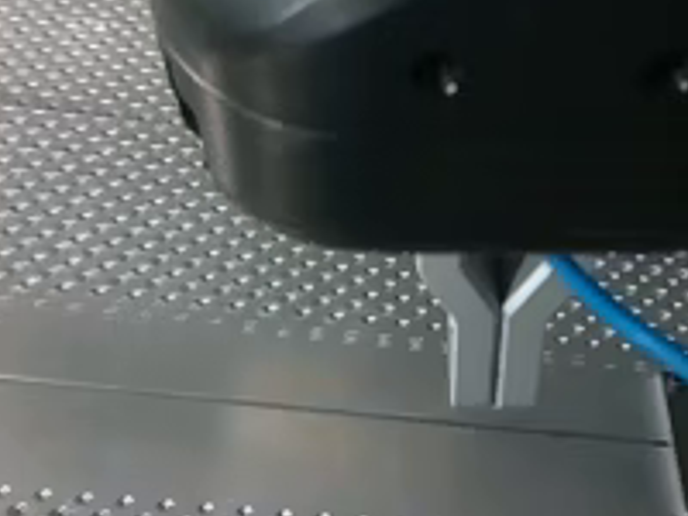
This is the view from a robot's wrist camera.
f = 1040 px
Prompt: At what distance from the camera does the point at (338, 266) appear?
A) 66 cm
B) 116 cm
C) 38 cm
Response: A)

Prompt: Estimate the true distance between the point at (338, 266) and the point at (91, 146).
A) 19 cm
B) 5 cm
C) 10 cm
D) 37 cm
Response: A)

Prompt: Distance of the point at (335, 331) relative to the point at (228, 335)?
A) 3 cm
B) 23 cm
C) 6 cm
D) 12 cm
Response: C)

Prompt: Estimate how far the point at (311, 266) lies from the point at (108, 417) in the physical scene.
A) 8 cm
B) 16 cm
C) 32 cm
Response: B)

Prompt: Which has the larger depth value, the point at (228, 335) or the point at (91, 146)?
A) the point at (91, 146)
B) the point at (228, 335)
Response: A)

